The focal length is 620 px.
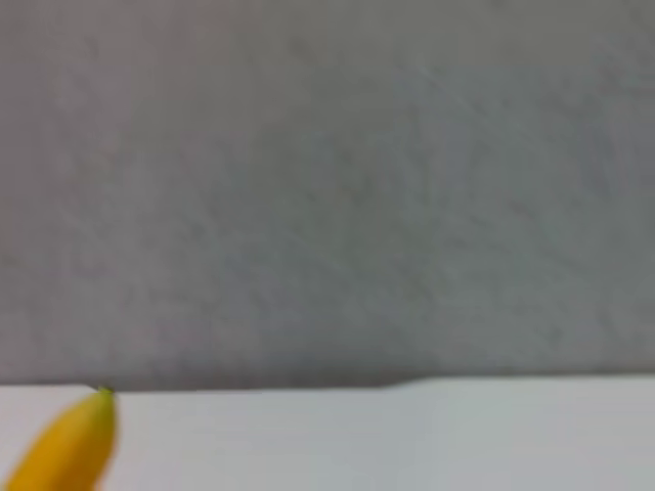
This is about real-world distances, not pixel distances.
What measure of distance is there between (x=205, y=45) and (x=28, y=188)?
253mm

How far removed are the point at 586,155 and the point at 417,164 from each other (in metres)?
0.148

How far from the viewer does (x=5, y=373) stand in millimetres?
771

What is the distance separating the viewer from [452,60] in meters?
0.533

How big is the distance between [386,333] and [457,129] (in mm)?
214

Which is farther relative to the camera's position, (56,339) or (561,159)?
(56,339)

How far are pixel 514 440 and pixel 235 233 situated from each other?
0.332 meters

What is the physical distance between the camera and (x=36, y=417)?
0.670m

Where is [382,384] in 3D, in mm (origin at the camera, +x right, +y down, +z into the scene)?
(49, 142, 642)

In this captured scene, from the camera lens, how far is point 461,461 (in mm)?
476

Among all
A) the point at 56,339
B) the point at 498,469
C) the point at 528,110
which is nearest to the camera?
the point at 498,469

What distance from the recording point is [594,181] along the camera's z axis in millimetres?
553

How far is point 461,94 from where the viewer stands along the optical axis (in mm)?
558

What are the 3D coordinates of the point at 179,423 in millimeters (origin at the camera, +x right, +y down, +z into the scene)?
(-151, 173, 607)

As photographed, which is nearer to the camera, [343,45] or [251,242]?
[343,45]

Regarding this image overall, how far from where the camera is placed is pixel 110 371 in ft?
2.414

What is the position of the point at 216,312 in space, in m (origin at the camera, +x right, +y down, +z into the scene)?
(-0.128, 0.071, 0.675)

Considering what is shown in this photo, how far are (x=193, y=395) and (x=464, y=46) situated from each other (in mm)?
445

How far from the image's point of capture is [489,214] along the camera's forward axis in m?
0.580

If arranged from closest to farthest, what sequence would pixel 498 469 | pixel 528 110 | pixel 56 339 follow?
pixel 498 469, pixel 528 110, pixel 56 339

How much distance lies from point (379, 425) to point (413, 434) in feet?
0.124

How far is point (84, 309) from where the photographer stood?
714mm

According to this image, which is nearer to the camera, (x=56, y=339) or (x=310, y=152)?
(x=310, y=152)
